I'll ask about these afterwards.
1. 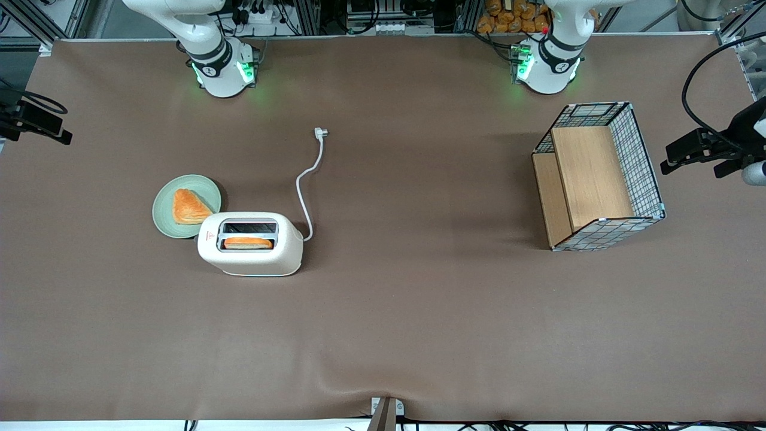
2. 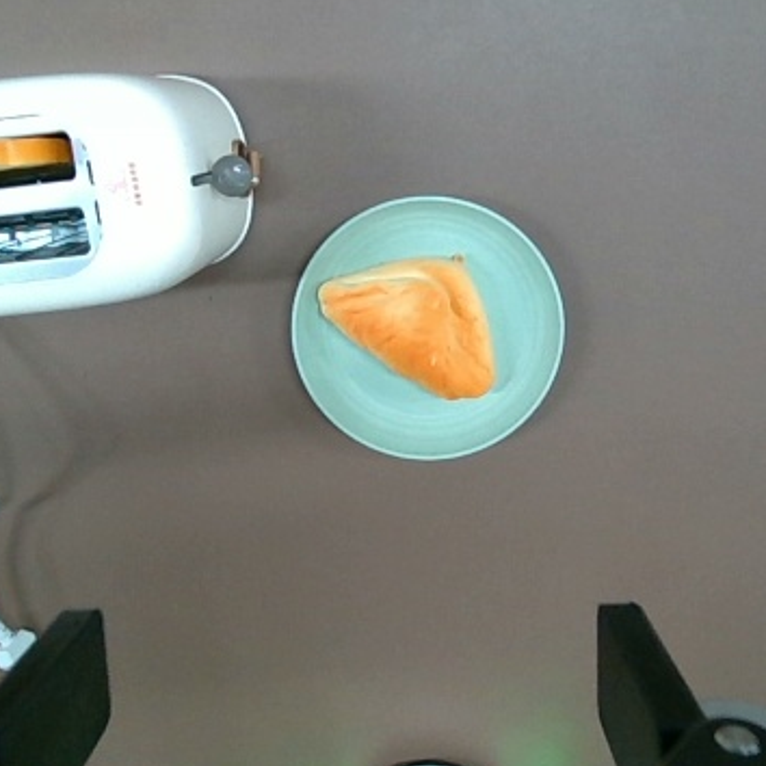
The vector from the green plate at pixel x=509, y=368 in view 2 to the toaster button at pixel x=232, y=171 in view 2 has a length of ten inches.
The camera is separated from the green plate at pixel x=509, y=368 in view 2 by twenty-five inches.
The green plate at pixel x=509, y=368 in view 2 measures eight inches across.
